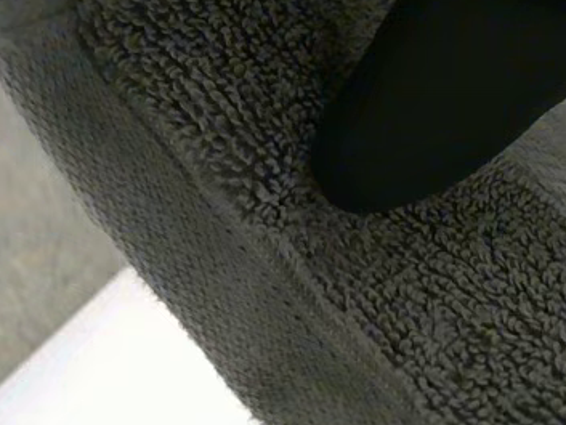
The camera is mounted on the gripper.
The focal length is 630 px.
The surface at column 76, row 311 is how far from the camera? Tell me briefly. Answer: 58.6cm or so.
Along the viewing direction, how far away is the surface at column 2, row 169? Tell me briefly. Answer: 55.0cm or so.
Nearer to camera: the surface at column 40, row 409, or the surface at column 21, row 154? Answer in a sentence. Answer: The surface at column 40, row 409 is closer to the camera.
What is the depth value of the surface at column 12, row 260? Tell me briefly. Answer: Around 56.1cm.
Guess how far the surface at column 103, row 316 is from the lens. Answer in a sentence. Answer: I'd say 53.1cm.
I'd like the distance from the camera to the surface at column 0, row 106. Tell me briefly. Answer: Maybe 54.5cm.
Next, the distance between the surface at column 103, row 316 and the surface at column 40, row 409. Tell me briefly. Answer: About 9.5cm.
